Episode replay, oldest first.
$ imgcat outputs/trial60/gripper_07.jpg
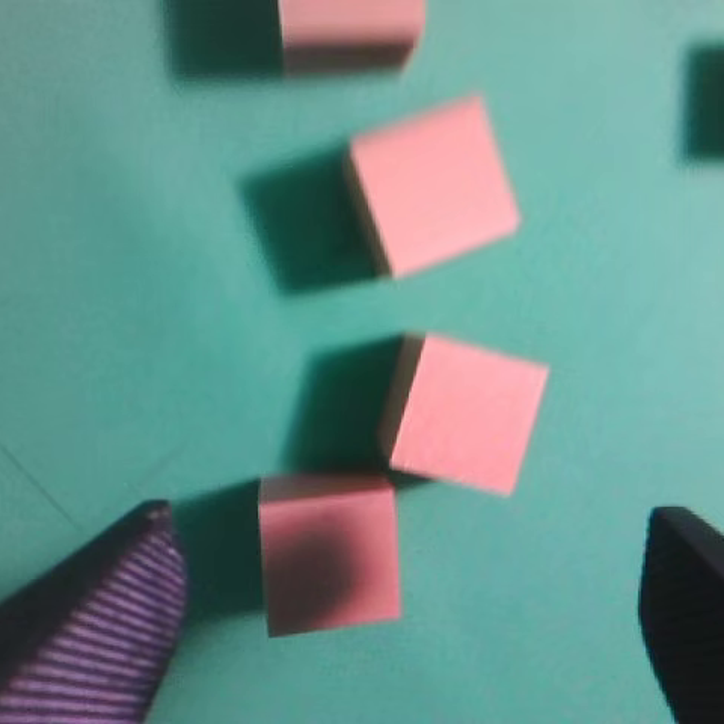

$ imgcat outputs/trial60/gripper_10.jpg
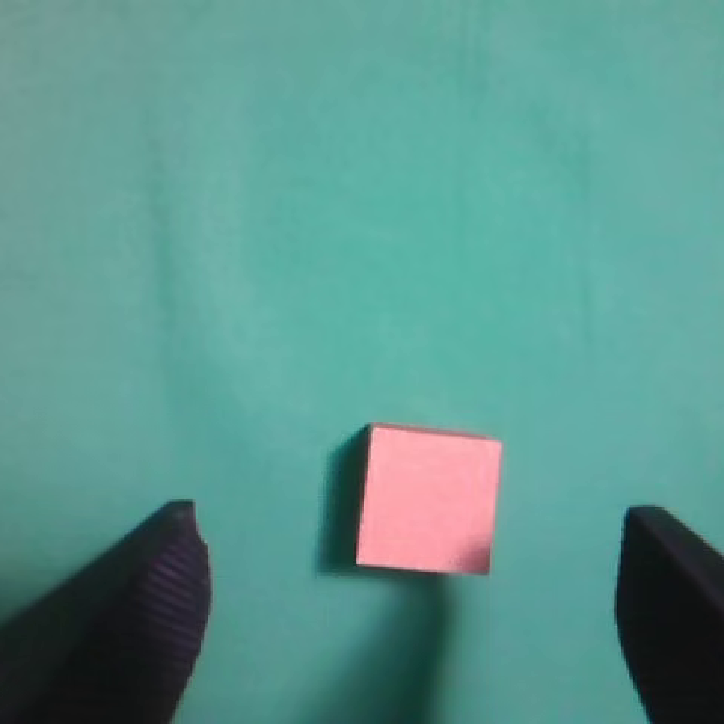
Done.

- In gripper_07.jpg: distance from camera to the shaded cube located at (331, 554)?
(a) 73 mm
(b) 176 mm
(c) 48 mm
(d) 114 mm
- (b) 176 mm
